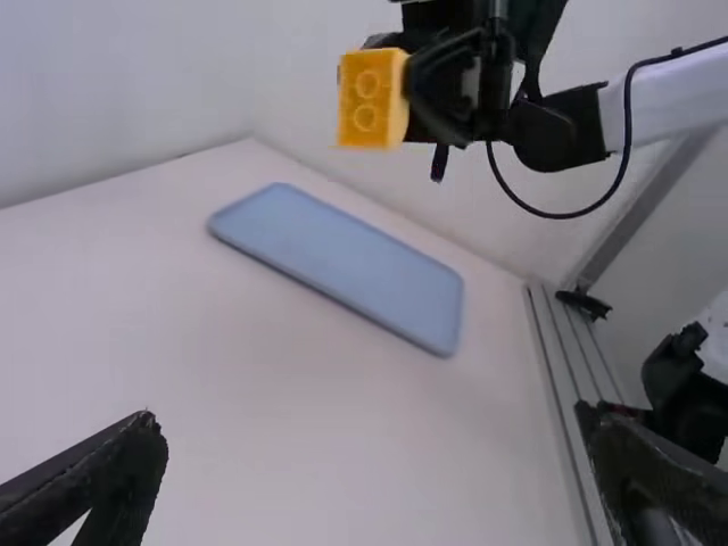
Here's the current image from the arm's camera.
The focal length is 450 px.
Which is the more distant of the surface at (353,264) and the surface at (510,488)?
It would be the surface at (353,264).
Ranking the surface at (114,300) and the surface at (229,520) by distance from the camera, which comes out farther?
The surface at (114,300) is further.
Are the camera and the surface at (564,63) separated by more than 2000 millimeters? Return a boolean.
False
